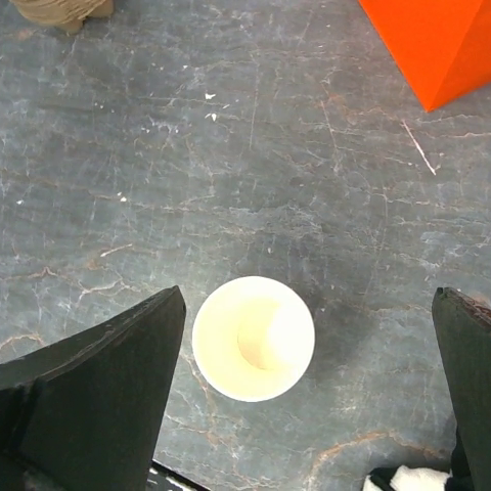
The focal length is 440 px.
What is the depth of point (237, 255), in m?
0.44
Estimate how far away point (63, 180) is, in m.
0.46
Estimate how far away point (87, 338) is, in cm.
9.8
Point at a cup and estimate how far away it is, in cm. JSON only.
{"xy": [252, 322], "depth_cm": 35.6}
